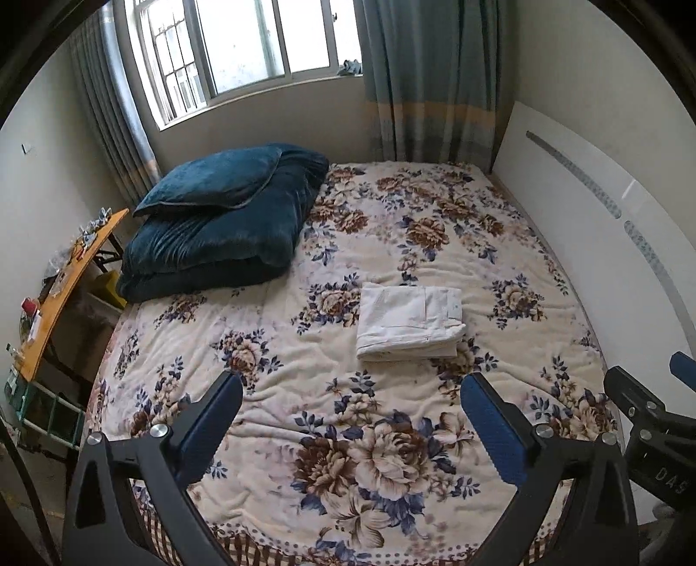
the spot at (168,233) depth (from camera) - 809 mm.
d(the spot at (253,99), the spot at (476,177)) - 1345 mm.
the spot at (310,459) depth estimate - 509 mm.
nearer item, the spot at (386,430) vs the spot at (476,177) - The spot at (386,430).
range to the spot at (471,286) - 749 mm.
